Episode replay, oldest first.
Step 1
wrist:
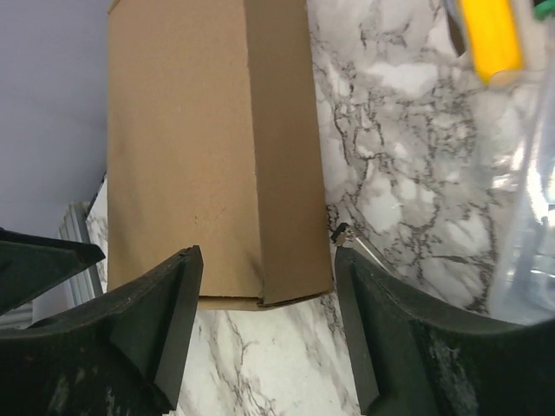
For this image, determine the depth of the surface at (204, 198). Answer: 7.6 in
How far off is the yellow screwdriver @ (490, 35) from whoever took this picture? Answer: 5.5 in
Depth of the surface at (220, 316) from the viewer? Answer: 10.8 in
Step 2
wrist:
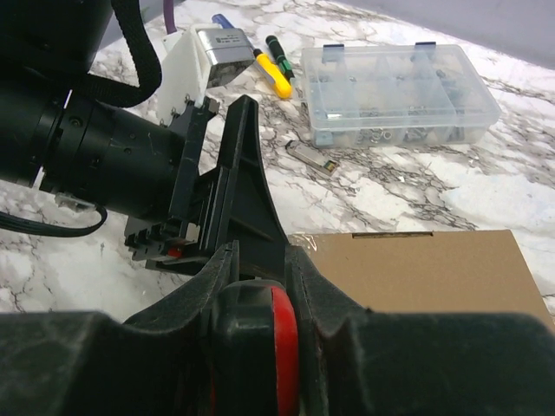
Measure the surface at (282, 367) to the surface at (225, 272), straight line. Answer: 1.7 in
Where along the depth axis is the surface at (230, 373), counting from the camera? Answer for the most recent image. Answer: 2.8 in
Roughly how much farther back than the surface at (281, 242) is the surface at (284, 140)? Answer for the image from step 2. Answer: 6.7 in
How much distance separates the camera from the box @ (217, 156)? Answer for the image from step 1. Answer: 7.4 in
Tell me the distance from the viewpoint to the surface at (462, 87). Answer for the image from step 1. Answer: 6.3 in
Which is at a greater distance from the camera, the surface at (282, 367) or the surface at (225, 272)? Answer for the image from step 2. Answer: the surface at (225, 272)
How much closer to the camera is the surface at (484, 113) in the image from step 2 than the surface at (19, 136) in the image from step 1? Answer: 2.7 in
